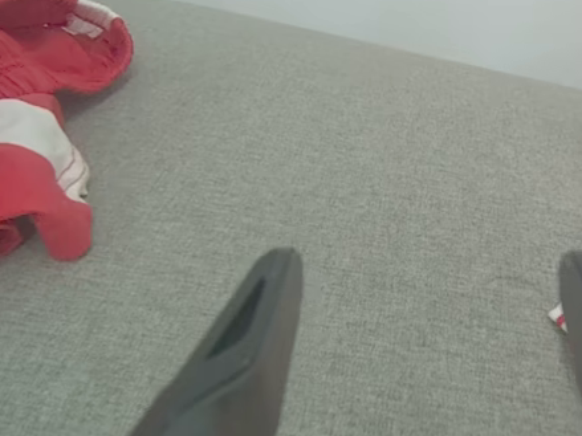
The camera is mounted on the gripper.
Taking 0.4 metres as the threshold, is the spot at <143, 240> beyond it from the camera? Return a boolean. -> false
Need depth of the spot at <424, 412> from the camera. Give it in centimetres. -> ~19 centimetres
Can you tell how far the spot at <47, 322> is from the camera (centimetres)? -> ~22 centimetres
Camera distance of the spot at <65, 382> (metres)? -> ~0.20 metres
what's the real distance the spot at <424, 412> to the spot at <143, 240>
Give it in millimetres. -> ~121 millimetres
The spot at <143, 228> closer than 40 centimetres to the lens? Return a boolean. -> true
